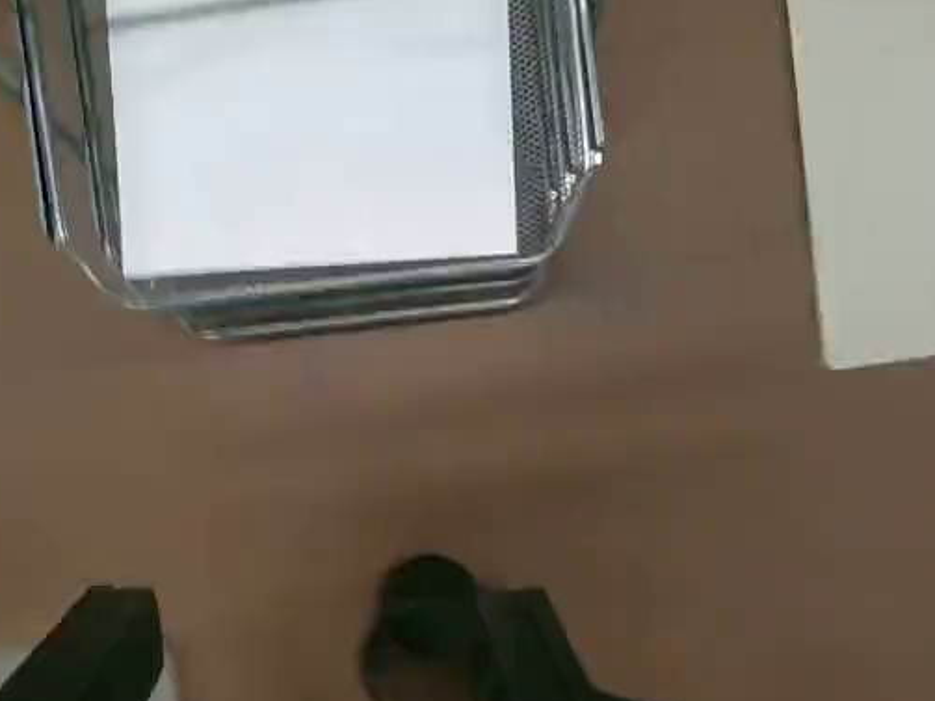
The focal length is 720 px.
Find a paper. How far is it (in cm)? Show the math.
Location: (311, 77)
Edge pixels: (115, 101), (510, 84)
Size in the image = √((510 - 115)² + (101 - 84)²) = 395 px
Physical size ≈ 21.1 cm
Depth = focal length × physical size / size in the image = 720 × 21.1 / 395 = 38.5 cm
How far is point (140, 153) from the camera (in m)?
0.387
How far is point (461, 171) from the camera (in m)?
0.374
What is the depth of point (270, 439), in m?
0.560
